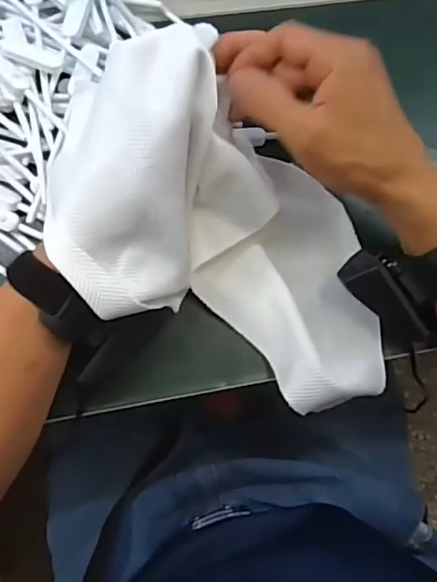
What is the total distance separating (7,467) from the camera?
0.334 meters

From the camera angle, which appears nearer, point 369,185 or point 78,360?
point 369,185

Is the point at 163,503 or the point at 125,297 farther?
the point at 163,503

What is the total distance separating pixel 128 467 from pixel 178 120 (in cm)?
39.4

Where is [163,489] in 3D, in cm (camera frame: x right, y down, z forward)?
(-5.3, 18.4, 52.1)

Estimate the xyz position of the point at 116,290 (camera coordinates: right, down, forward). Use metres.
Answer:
(-0.059, -0.002, 0.302)

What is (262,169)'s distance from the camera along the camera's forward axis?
1.289ft

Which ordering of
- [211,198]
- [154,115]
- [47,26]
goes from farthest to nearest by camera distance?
[47,26] → [211,198] → [154,115]

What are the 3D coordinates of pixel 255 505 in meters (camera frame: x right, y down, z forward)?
(0.035, 0.201, 0.530)

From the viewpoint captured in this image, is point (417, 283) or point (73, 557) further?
point (73, 557)

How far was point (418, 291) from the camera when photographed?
1.164 ft

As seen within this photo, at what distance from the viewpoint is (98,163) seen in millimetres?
282

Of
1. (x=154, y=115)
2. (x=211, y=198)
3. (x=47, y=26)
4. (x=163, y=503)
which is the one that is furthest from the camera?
(x=163, y=503)

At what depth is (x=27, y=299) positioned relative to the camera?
0.300 m

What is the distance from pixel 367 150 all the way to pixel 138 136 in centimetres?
13.1

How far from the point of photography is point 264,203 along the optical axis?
0.349 m

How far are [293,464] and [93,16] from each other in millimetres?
437

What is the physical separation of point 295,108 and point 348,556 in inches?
10.34

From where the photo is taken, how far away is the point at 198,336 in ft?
1.239

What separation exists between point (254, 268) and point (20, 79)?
217mm

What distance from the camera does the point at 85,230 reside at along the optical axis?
0.286 m

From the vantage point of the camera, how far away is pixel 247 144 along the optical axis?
1.273 ft

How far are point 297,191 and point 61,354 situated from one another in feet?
0.670
